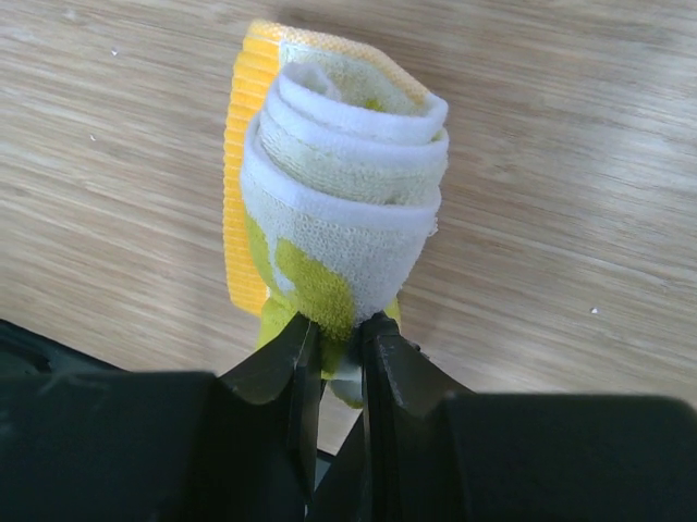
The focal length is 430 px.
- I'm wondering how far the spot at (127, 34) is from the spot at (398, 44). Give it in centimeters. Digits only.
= 10.4
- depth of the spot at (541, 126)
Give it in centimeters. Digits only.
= 13.1
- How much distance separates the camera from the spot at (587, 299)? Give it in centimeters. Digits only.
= 15.4
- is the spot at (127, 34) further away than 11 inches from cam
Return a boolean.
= false
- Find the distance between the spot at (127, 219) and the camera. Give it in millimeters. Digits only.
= 207
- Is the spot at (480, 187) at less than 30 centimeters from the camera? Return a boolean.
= true
